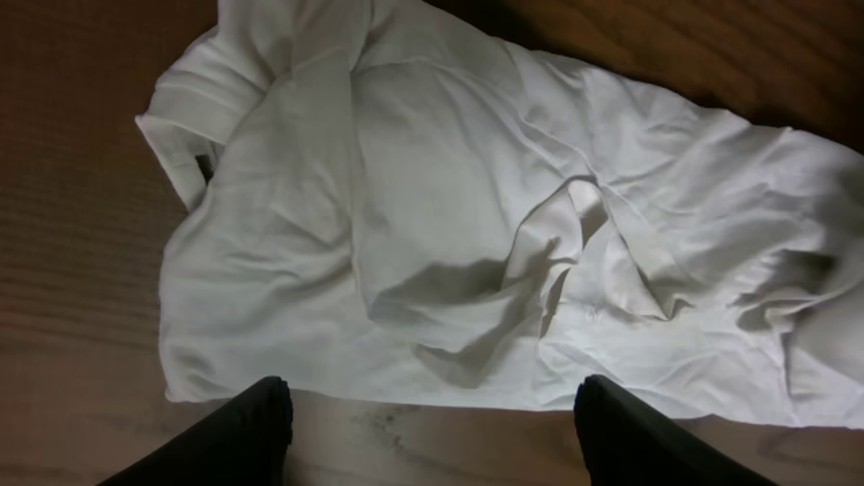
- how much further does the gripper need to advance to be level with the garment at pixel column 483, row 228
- about 106 mm
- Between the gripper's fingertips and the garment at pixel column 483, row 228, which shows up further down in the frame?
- the gripper's fingertips
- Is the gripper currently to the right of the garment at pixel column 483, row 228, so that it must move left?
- no
